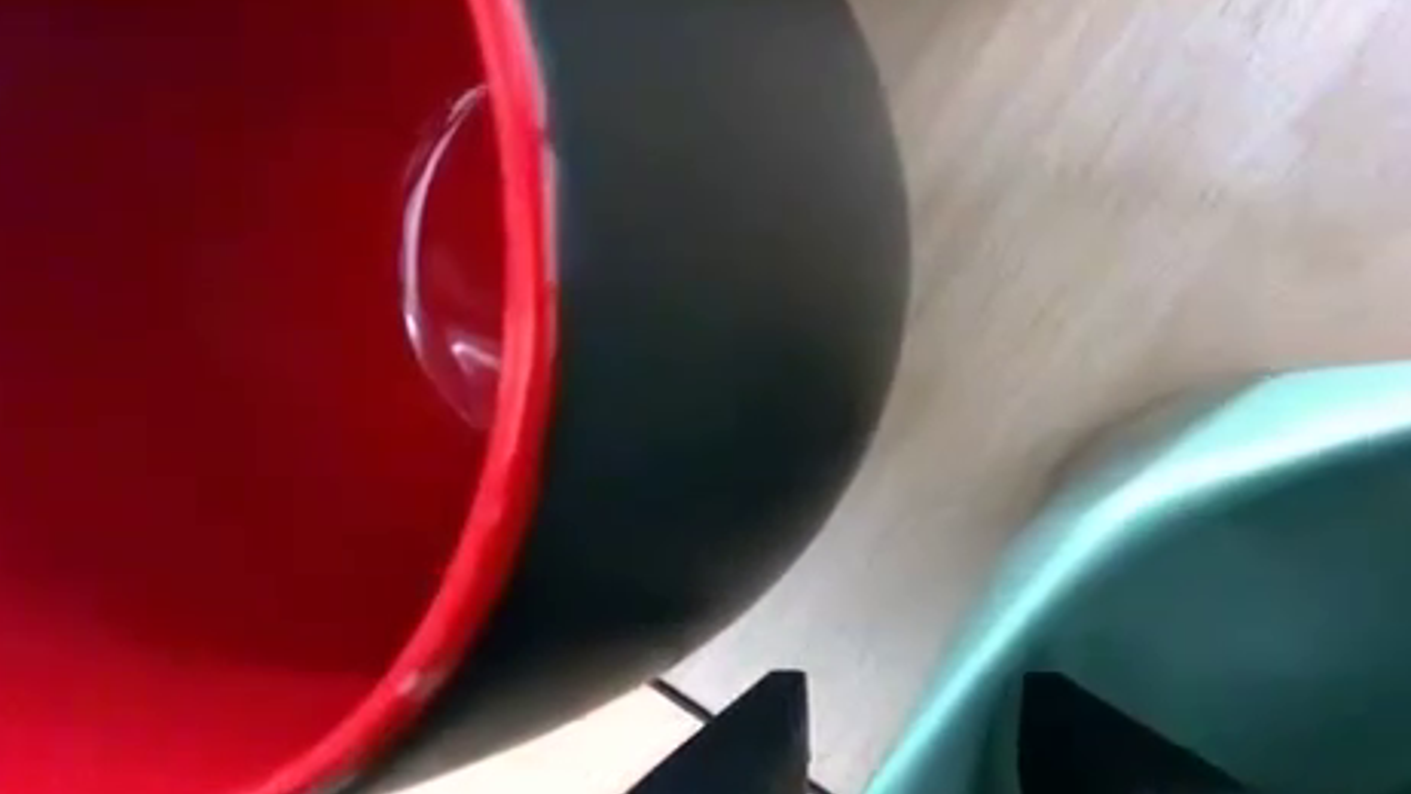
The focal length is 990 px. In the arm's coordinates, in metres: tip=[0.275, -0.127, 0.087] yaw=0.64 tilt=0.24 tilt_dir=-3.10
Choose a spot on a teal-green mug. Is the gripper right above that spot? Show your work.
Teal-green mug: at (1290, 600)
Where the gripper would land: (928, 718)
Gap right in the image ~ 0.047 m
Gap up in the image ~ 0.004 m
Image right, in the arm's axes = (cos(yaw), sin(yaw)) = (cos(0.64), sin(0.64)) = (0.802, 0.597)
Image up, in the arm's axes = (-sin(yaw), cos(yaw)) = (-0.597, 0.802)
Move = gap right * image right + gap up * image up = 0.047 * (0.802, 0.597) + 0.004 * (-0.597, 0.802) = (0.035, 0.031) m
New position = tip + move = (0.275, -0.127) + (0.035, 0.031) = (0.310, -0.096) m
Length of the move = sqrt(0.035**2 + 0.031**2) = 0.047 m
Lined up (within 0.02 m)? 0.047 >= 0.02, so no
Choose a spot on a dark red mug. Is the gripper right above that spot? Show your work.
Dark red mug: at (160, 386)
Where the gripper would land: (928, 718)
Gap right in the image ~ -0.095 m
Gap up in the image ~ 0.036 m
Image right, in the arm's axes = (cos(yaw), sin(yaw)) = (cos(0.64), sin(0.64)) = (0.802, 0.597)
Image up, in the arm's axes = (-sin(yaw), cos(yaw)) = (-0.597, 0.802)
Move = gap right * image right + gap up * image up = -0.095 * (0.802, 0.597) + 0.036 * (-0.597, 0.802) = (-0.098, -0.028) m
New position = tip + move = (0.275, -0.127) + (-0.098, -0.028) = (0.177, -0.155) m
Length of the move = sqrt((-0.098)**2 + (-0.028)**2) = 0.102 m
Lined up (within 0.02 m)? 0.102 >= 0.02, so no
